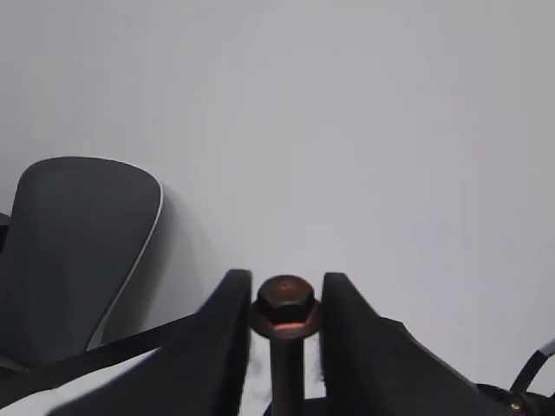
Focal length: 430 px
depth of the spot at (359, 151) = 0.75m.
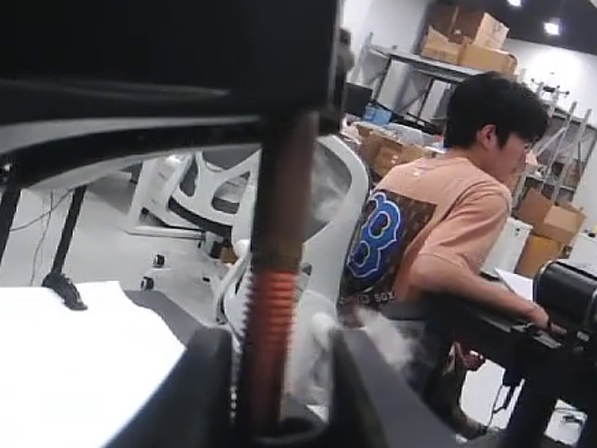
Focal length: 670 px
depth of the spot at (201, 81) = 0.10m.
